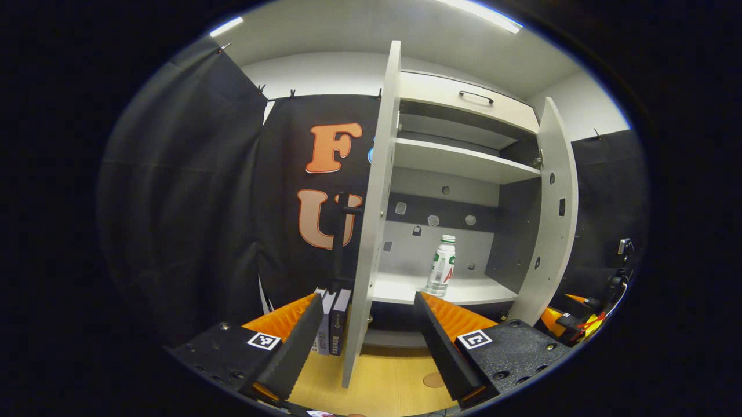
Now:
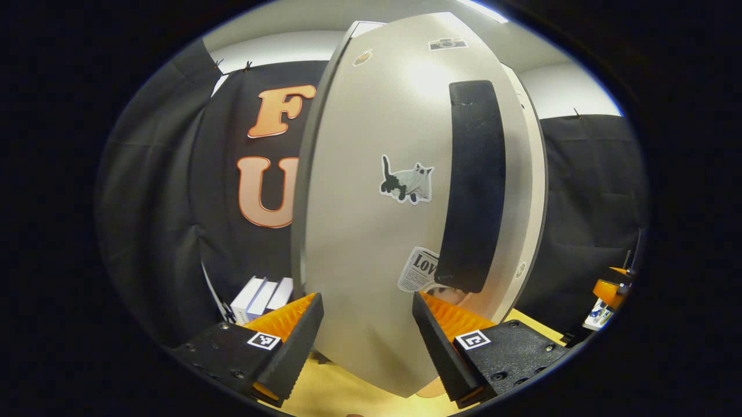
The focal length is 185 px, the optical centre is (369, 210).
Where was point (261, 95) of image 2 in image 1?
[312, 130]
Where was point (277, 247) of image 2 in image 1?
[330, 264]
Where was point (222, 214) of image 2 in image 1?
[282, 234]
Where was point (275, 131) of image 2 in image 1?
[330, 169]
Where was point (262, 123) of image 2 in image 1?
[317, 159]
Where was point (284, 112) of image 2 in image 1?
[336, 150]
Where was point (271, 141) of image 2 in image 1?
[326, 177]
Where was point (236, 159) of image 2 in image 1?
[296, 190]
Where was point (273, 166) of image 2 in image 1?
[329, 199]
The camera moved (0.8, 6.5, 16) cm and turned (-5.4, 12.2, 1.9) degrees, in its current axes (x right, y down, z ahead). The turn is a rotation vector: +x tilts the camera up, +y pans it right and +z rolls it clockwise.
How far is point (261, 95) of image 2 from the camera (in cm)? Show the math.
In image 1: (312, 130)
Lens distortion: too large to triangulate
Depth by eye ≈ 59.4 cm
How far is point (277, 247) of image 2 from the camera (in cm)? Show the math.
In image 1: (330, 264)
Lens distortion: too large to triangulate
Depth by eye ≈ 68.0 cm
